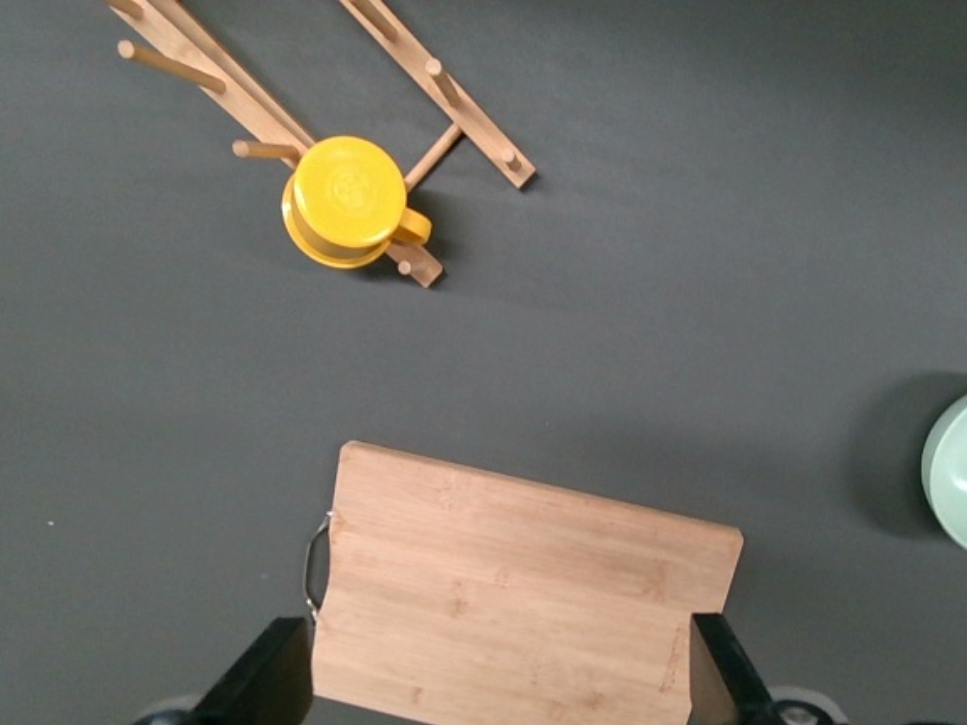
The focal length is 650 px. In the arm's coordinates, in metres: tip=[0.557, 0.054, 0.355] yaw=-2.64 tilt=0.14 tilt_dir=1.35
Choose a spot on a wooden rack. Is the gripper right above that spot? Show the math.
Wooden rack: pixel (185, 51)
Spot straight below the gripper: (572, 401)
Gap right in the picture ≈ -0.244 m
Gap up in the picture ≈ 0.244 m
Picture right, in the arm's axes = (cos(yaw), sin(yaw)) = (cos(-2.64), sin(-2.64)) = (-0.877, -0.481)
Picture up, in the arm's axes = (-sin(yaw), cos(yaw)) = (0.481, -0.877)
Move = gap right × picture right + gap up × picture up = -0.244 × (-0.877, -0.481) + 0.244 × (0.481, -0.877) = (0.331, -0.097) m
New position = tip + move = (0.557, 0.054) + (0.331, -0.097) = (0.888, -0.043) m
Length of the move = √(0.331² + (-0.097)²) = 0.345 m
Lined up (within 0.02 m)? 0.345 ≥ 0.02, so no
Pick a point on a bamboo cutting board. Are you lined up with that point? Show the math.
Bamboo cutting board: pixel (507, 609)
Spot straight below the gripper: (572, 401)
Gap right in the picture ≈ -0.055 m
Gap up in the picture ≈ -0.176 m
Picture right, in the arm's axes = (cos(yaw), sin(yaw)) = (cos(-2.64), sin(-2.64)) = (-0.877, -0.481)
Picture up, in the arm's axes = (-sin(yaw), cos(yaw)) = (0.481, -0.877)
Move = gap right × picture right + gap up × picture up = -0.055 × (-0.877, -0.481) + (-0.176) × (0.481, -0.877) = (-0.036, 0.181) m
New position = tip + move = (0.557, 0.054) + (-0.036, 0.181) = (0.521, 0.235) m
Length of the move = √((-0.036)² + 0.181²) = 0.185 m
Lined up (within 0.02 m)? 0.185 ≥ 0.02, so no
